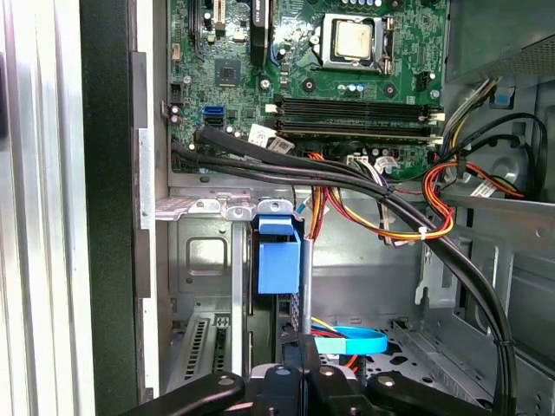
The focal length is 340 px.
| the disk at [279, 258] → the spot at [350, 259] length | 19 cm |
| more remote of the disk at [279, 258] and the spot at [541, 328] | the spot at [541, 328] |
| measured distance the spot at [541, 328] to the spot at [521, 348] | 2 cm |
| 3D dist the spot at [69, 77] to the spot at [119, 198] | 6 cm |
| the spot at [232, 222] to the spot at [509, 360] dist | 20 cm |
| sensor-to-spot at [509, 360] distance | 22 cm |
| the spot at [119, 198] vs the spot at [521, 348] farther | the spot at [521, 348] |
| range to the spot at [232, 222] | 17 cm |
